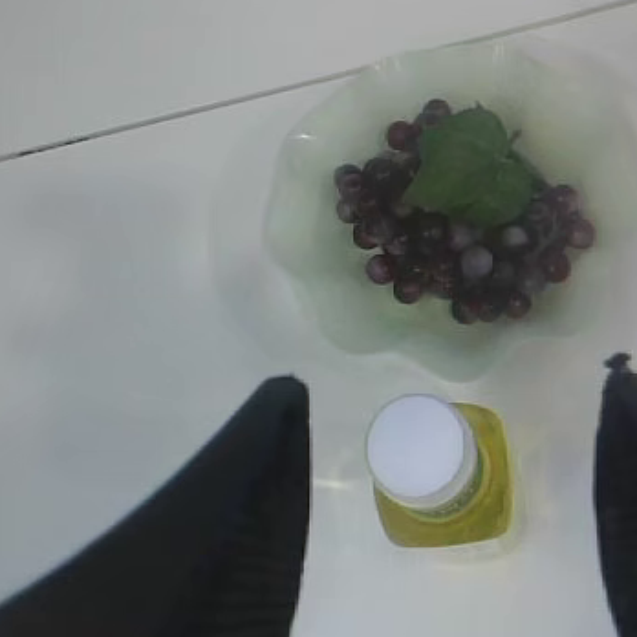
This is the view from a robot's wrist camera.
- gripper-frame offset to the bottle?
- 0in left, 5in down and 7in forward
